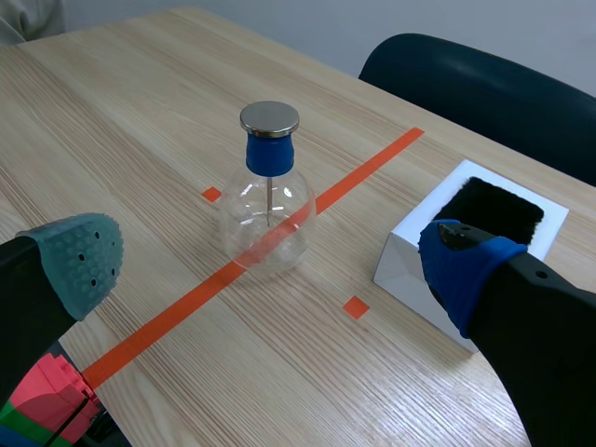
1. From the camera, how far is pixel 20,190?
~42.2 centimeters.
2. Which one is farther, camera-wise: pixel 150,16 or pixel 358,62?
Pixel 358,62.
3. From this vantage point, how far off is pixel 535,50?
~118.7 centimeters.
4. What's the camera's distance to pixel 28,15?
~71.4 centimeters.
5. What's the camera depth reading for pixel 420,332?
~34.0 centimeters.
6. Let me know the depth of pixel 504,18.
~117.3 centimeters.
